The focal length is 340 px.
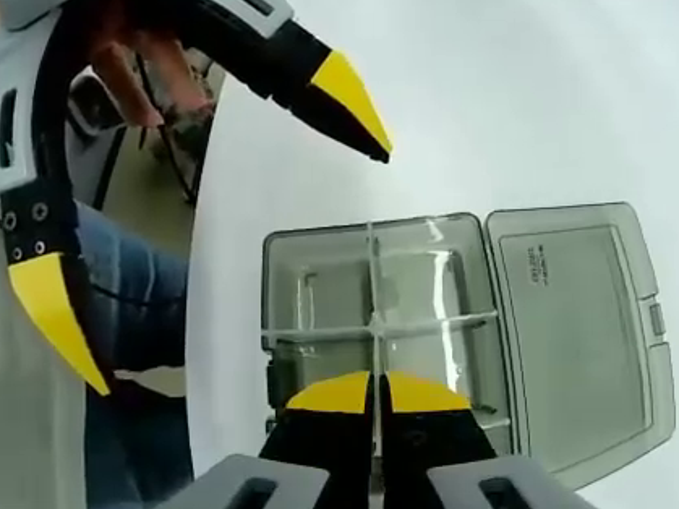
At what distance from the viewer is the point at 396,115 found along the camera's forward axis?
0.25m

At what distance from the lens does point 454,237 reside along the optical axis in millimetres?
184

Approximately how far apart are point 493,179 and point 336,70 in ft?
0.50

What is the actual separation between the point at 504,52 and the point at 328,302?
28.5 cm

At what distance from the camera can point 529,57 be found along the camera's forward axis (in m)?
0.26

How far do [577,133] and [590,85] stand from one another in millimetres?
80

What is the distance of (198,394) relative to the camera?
20.4cm

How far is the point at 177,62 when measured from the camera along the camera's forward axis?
124mm

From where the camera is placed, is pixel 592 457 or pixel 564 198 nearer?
pixel 592 457

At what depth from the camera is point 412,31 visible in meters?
0.29

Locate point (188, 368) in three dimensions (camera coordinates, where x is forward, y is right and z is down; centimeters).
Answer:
(21.2, -10.5, 8.1)

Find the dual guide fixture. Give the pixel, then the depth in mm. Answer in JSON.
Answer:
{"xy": [380, 313], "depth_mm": 204}

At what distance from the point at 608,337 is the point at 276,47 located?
0.23 m

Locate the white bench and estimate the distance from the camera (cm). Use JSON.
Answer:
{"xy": [550, 54], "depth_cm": 25.4}

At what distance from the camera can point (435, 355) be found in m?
0.19

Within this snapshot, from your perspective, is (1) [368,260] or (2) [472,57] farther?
(2) [472,57]

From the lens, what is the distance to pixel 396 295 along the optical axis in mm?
206

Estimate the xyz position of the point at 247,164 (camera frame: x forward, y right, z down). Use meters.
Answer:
(0.259, -0.075, -0.070)

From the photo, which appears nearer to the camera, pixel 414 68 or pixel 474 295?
pixel 474 295
